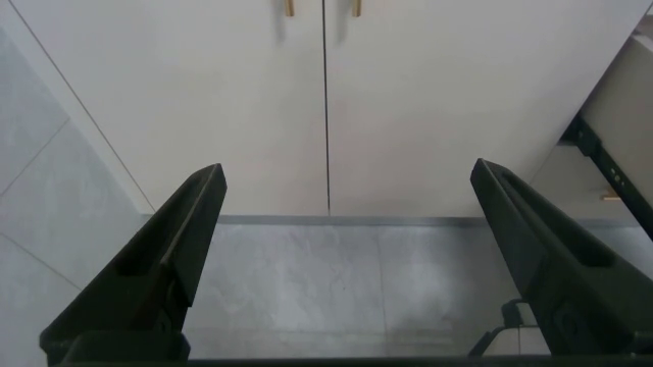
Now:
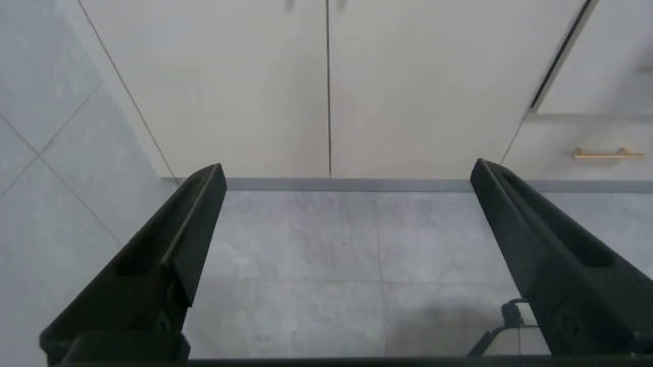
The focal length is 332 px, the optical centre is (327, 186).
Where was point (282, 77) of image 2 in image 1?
[273, 115]
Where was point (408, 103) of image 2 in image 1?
[418, 142]
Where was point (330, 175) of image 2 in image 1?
[328, 213]
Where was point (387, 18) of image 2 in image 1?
[395, 52]
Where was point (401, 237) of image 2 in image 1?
[407, 279]
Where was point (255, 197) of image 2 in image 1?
[248, 232]
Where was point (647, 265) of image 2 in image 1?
out of view
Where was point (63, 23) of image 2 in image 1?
[14, 59]
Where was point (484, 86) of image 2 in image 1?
[505, 124]
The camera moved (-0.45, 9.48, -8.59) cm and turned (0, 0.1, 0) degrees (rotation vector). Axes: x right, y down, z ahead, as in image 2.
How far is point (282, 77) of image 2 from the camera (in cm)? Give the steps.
Same point in image 1: (273, 115)
Lens distortion: small
Without the rotation = (273, 115) rotated by (0, -0.1, 0) degrees = (272, 115)
Disparity in y = 115 - 77 = 38 px
Pixels from centre = 115 - 186 = -71 px
Depth = (focal length * move down - pixels from centre * move ahead) / disparity = (332 * 9.48 - (-71) * (-8.59)) / 38 = (3147.36 - 609.89) / 38 = 2537.47 / 38 = 66.8 cm
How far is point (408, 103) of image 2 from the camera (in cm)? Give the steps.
Same point in image 1: (418, 142)
Lens distortion: small
Without the rotation = (418, 142) rotated by (0, -0.1, 0) degrees = (417, 142)
Disparity in y = 142 - 103 = 39 px
Pixels from centre = 142 - 186 = -44 px
Depth = (focal length * move down - pixels from centre * move ahead) / disparity = (332 * 9.48 - (-44) * (-8.59)) / 39 = (3147.36 - 377.96) / 39 = 2769.4 / 39 = 71.0 cm
